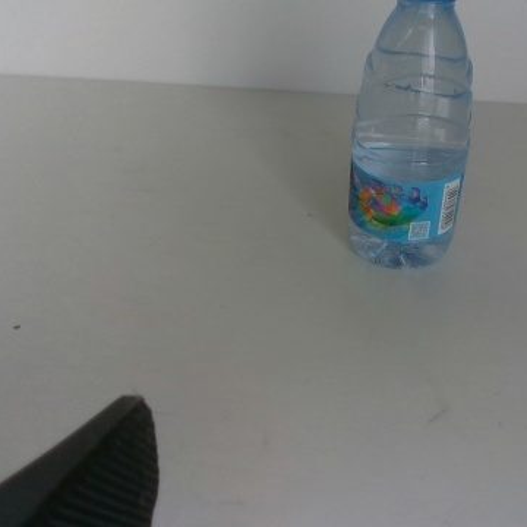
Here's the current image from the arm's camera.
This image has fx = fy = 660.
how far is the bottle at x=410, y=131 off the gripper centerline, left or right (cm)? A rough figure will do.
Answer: right by 4 centimeters
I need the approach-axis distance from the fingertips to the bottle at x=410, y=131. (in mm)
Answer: around 246 millimeters
